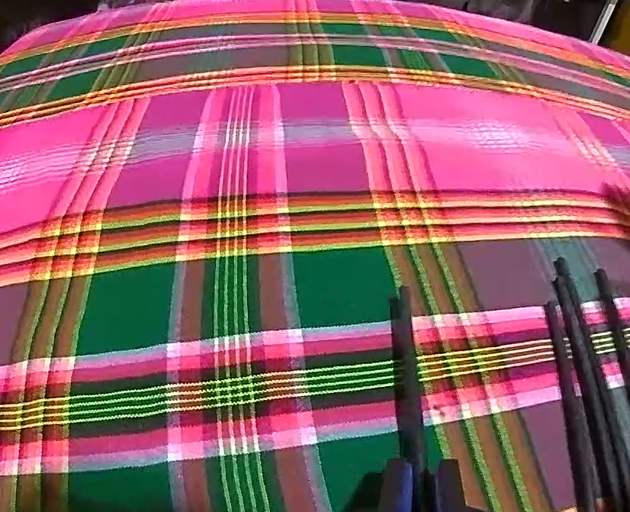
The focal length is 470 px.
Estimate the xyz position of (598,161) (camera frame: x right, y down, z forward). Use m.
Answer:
(0.168, -0.066, 0.248)

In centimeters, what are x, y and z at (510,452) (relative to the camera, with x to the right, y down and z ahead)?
(5.9, 5.9, 12.5)

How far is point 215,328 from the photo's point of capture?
0.152 metres

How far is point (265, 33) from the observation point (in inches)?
13.24

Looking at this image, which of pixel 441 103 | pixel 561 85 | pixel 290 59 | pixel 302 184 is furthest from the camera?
pixel 561 85

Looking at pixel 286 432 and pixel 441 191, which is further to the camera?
pixel 441 191

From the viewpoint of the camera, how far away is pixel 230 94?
10.21 inches

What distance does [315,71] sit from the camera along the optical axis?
28.6 centimetres

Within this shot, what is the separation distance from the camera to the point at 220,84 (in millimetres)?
270

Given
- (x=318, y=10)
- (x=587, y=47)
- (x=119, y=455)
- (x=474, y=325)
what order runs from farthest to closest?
1. (x=587, y=47)
2. (x=318, y=10)
3. (x=474, y=325)
4. (x=119, y=455)

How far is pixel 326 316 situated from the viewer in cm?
15.8

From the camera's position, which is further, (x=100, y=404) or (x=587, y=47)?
(x=587, y=47)

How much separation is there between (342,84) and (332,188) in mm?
103

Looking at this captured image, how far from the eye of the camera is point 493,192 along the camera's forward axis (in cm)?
20.9

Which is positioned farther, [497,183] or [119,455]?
[497,183]

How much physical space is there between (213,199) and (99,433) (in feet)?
0.341

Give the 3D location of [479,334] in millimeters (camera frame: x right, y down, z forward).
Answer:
(57, 27, 154)

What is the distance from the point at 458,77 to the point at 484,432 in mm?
251

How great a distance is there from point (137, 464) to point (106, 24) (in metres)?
0.411

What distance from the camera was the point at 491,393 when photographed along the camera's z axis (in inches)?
5.47

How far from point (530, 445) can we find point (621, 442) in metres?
0.034

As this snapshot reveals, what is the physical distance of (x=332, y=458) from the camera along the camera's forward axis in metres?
0.124

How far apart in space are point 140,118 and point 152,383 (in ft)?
0.534
